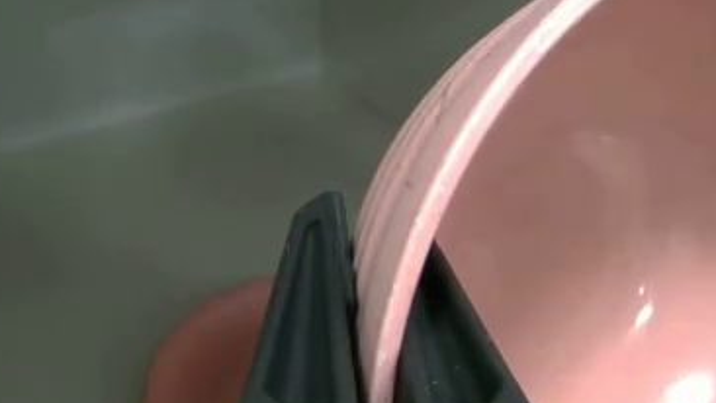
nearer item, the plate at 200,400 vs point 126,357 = plate at 200,400
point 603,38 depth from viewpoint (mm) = 128
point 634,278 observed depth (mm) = 165
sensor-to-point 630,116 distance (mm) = 147
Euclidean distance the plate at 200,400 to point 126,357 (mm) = 80
